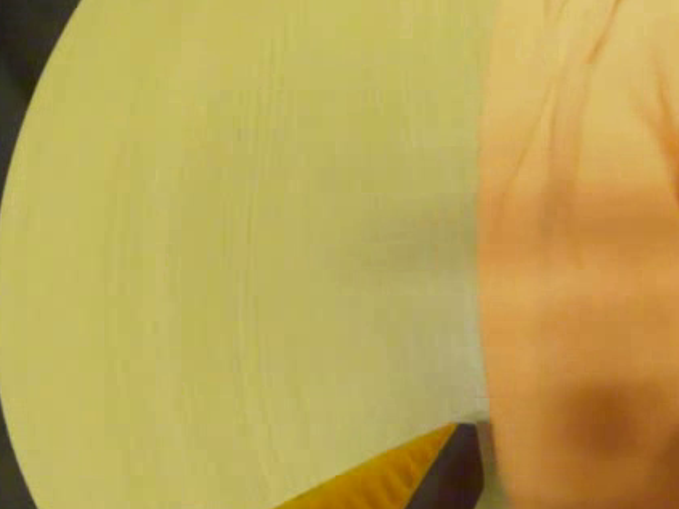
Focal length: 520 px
Operator: If I drew a straight line from the surface at 493,98 to the surface at 498,180, how long would it be? In m, please. Answer in JSON.
Robot: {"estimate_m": 0.041}
Operator: Please estimate how far the surface at 183,407 lies from the surface at 570,365. In m, please. Answer in JSON.
Robot: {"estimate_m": 0.165}
Operator: how far apart the surface at 222,410 and the surface at 300,310
In m, please. Answer in JSON.
Robot: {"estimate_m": 0.061}
Operator: I want to know how far the surface at 493,98 is from the camera. In m, please. Answer in JSON.
Robot: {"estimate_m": 0.186}
Operator: Estimate the camera's range to the surface at 570,365. In m, please. Answer in JSON.
Robot: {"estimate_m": 0.145}
Operator: Please tell me the depth of the surface at 300,310 as seen from the camera. In m, please. Answer in JSON.
Robot: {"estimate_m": 0.196}
